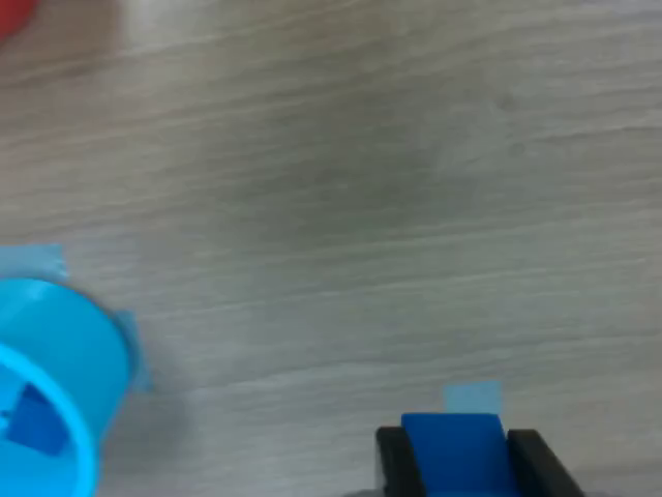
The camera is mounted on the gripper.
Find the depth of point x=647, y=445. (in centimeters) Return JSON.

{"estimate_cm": 32.0}

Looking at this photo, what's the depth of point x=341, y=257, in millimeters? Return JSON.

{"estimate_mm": 287}

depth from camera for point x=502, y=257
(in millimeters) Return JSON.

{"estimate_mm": 287}

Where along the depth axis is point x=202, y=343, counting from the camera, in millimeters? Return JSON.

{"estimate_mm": 302}

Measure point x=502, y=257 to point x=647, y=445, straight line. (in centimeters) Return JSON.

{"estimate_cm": 12.9}

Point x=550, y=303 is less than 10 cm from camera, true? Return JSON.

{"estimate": false}

